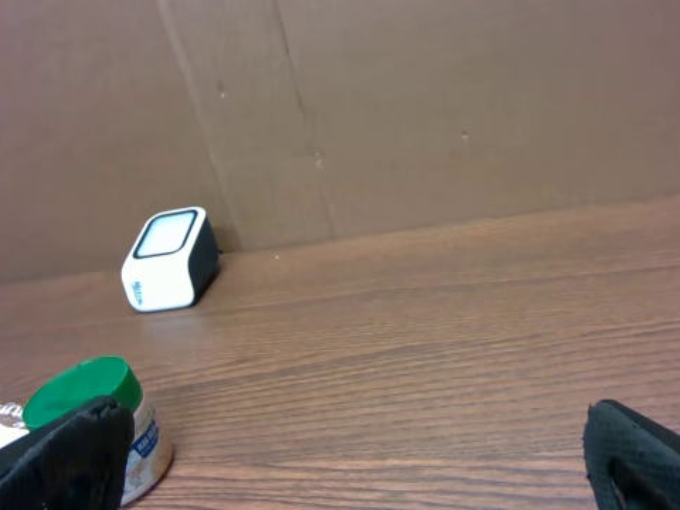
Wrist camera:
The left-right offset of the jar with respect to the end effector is 18.2 centimeters left.
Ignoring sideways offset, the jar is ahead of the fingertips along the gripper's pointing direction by 17.5 centimeters.
